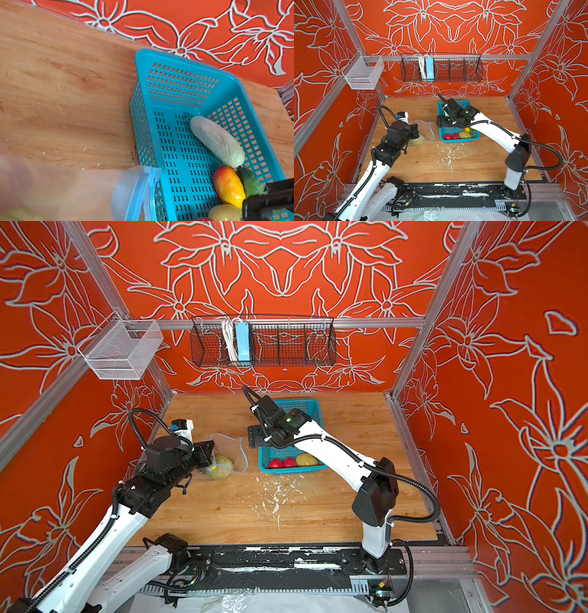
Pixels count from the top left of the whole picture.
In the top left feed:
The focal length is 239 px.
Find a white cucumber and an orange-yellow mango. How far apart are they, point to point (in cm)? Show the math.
White cucumber: at (216, 141), depth ≈ 47.2 cm
Orange-yellow mango: at (229, 186), depth ≈ 44.2 cm
Gap in the image plane ≈ 7.6 cm
Depth gap = 47.2 - 44.2 = 3.0 cm
Total distance = √(gap in the image plane² + depth gap²) = √(7.6² + 3.0²) = 8.2 cm
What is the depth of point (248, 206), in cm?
17.5
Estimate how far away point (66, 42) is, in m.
0.502
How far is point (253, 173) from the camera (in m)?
0.453
